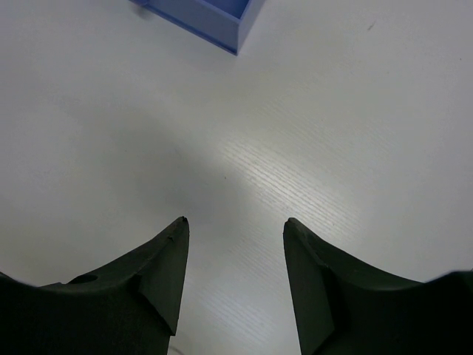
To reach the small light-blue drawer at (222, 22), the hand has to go left.
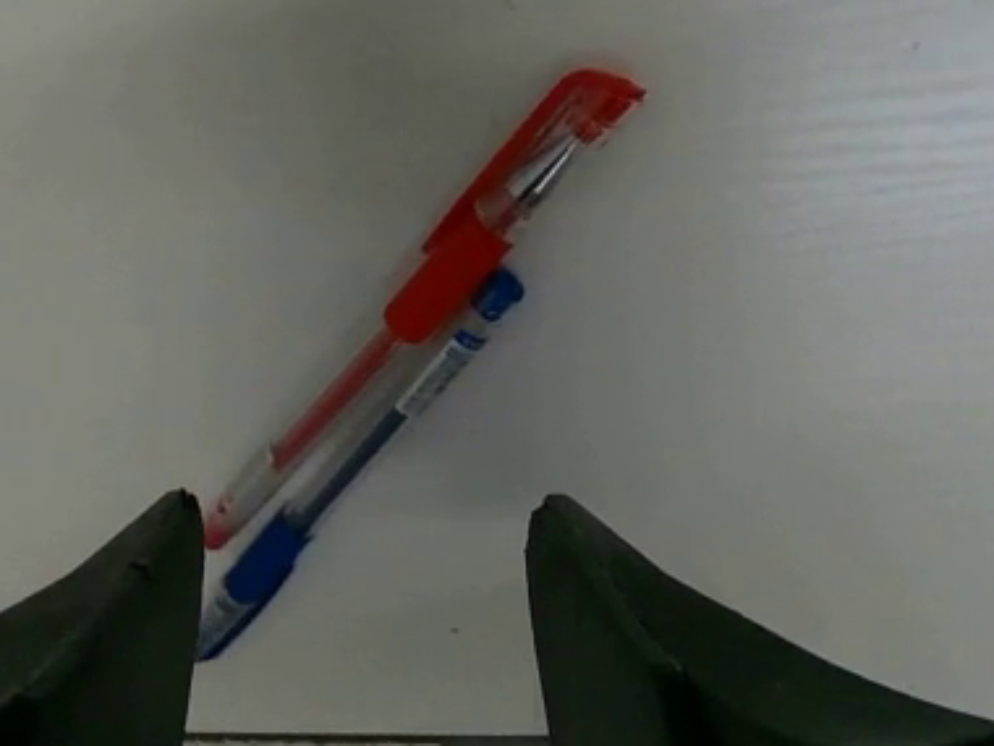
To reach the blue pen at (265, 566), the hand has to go left.
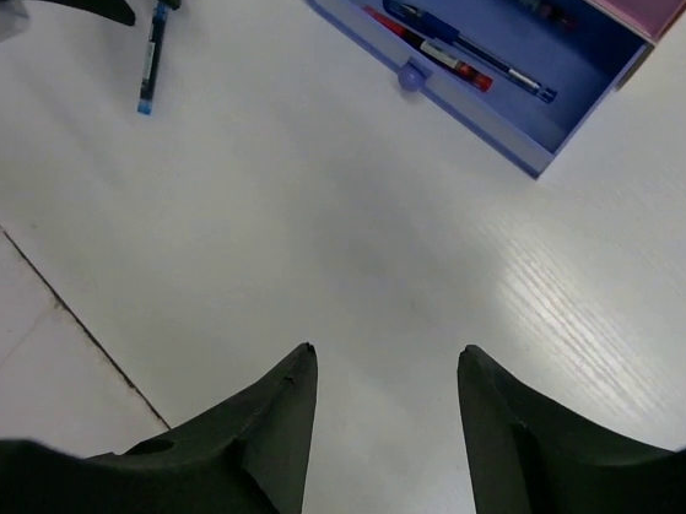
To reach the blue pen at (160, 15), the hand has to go left.
